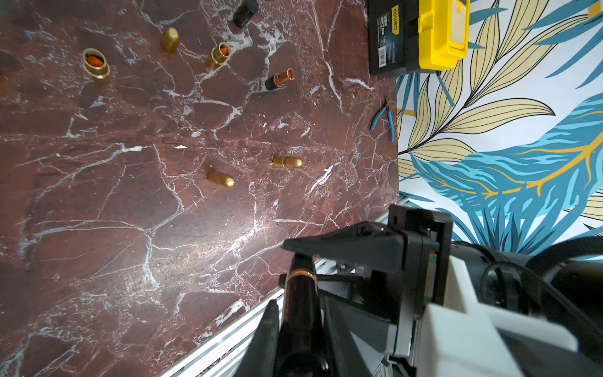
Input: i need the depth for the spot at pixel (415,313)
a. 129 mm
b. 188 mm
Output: a. 129 mm
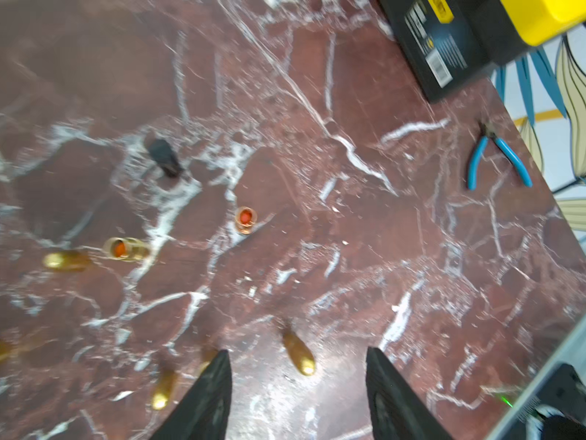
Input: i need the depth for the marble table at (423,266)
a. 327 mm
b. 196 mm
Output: a. 327 mm
